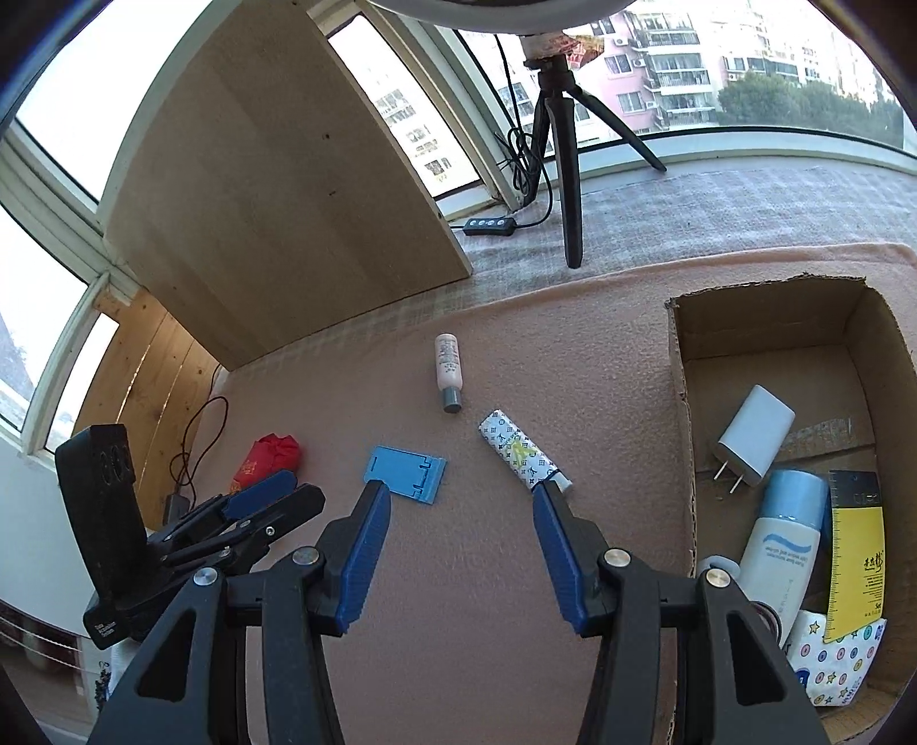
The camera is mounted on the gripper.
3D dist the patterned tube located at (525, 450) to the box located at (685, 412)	115mm
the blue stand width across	38mm
